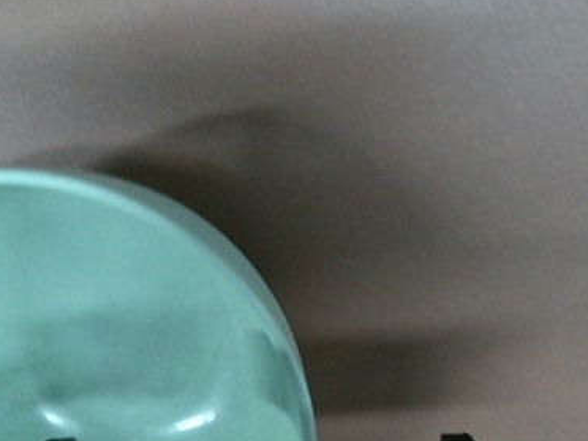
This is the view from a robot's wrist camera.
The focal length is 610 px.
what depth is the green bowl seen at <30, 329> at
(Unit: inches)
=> From where the picture was taken, the green bowl seen at <30, 329> is about 7.9 in away.
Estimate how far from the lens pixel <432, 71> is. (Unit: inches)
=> The camera's distance to pixel <432, 71> comes out to 6.7 in.
